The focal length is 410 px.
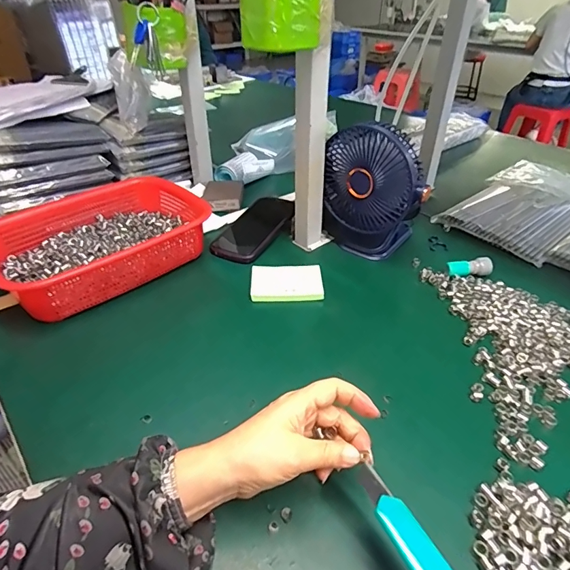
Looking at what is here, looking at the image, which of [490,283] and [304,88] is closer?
[304,88]

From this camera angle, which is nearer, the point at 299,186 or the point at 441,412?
the point at 441,412

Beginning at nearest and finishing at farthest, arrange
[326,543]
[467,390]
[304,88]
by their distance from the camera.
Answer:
[326,543] < [467,390] < [304,88]

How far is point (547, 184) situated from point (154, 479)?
32.18 inches

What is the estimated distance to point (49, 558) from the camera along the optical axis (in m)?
0.258

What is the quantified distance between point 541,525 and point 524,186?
65.0 centimetres

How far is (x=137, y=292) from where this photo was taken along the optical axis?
56.7 cm

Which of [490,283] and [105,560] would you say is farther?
[490,283]

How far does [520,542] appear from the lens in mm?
306

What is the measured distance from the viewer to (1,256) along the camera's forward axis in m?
0.581

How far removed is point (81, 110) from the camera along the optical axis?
2.441 ft

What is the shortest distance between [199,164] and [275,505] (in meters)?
0.660

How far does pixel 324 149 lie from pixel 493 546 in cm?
47.8

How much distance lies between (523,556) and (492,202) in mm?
620

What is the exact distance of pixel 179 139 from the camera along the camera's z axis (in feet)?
2.615

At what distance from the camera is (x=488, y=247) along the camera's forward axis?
0.654 meters

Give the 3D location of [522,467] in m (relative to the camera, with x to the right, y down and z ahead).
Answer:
(0.207, 0.160, 0.360)

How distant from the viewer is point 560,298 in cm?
55.3

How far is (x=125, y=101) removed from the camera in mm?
710

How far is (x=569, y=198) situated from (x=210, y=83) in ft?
4.898

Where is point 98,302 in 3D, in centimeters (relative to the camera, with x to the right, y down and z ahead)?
(-24.2, 2.3, 53.6)

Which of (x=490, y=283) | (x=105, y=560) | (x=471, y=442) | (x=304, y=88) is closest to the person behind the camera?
(x=105, y=560)

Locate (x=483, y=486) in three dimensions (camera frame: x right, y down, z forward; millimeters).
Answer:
(163, 165, 337)
